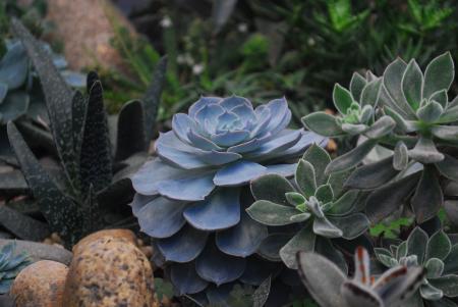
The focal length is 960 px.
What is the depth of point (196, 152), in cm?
68.1
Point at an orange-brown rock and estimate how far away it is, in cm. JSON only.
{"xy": [105, 235], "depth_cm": 73.3}
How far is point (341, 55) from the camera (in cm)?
101.1
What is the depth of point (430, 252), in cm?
63.0
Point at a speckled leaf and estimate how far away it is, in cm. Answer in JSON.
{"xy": [52, 97], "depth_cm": 82.4}
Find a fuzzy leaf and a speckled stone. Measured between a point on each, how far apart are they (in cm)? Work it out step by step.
Fuzzy leaf: at (47, 192), depth ≈ 77.2 cm
Speckled stone: at (109, 275), depth ≈ 63.0 cm
Difference across the image ≈ 8.3 cm
Depth difference = 77.2 - 63.0 = 14.2 cm
Total distance = √(difference across the image² + depth difference²) = √(8.3² + 14.2²) = 16.4 cm
